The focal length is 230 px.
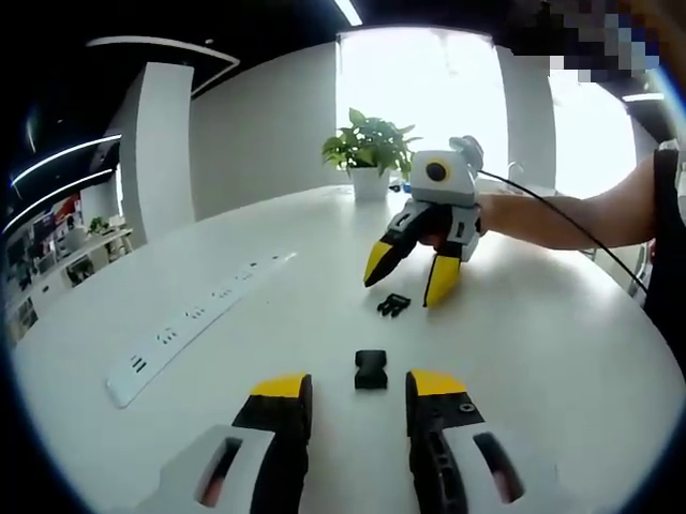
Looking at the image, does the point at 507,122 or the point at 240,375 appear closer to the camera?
the point at 240,375

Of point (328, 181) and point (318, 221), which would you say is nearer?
point (318, 221)

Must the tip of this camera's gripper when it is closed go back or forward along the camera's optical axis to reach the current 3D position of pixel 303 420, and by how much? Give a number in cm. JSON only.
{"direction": "back", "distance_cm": 5.1}

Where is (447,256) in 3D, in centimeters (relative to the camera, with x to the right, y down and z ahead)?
(8.5, -1.1, 19.1)

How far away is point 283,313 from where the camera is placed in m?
0.190

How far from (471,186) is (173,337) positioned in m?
0.315

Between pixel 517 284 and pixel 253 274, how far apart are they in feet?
1.054

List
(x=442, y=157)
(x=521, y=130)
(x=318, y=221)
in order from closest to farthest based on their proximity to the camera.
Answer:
1. (x=442, y=157)
2. (x=318, y=221)
3. (x=521, y=130)

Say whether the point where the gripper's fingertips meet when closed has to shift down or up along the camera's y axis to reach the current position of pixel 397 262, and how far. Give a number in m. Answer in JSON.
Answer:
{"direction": "up", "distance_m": 0.056}

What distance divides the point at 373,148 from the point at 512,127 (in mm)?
1932

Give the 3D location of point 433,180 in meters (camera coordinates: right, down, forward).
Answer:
(0.083, -0.090, 0.211)

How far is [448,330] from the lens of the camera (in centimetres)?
16.2

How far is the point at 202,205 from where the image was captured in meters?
2.169

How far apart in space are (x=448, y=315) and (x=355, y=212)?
449 mm

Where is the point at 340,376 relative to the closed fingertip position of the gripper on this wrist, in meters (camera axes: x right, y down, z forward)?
(-0.005, 0.016, 0.004)

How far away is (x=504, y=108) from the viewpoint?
1.432 metres

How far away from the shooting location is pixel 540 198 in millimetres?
235

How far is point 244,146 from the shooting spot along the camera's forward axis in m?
2.080

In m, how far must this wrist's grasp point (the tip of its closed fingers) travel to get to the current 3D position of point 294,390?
0.044

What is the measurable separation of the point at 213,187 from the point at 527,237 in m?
2.908

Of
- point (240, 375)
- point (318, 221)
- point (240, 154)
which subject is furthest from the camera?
point (240, 154)

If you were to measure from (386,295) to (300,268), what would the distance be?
0.117 meters

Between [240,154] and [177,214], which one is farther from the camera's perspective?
[240,154]

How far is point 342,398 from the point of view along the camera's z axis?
0.113 metres

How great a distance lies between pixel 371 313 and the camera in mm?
189

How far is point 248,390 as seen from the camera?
0.115 meters

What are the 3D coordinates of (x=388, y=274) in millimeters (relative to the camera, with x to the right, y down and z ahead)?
(37, 6, 233)
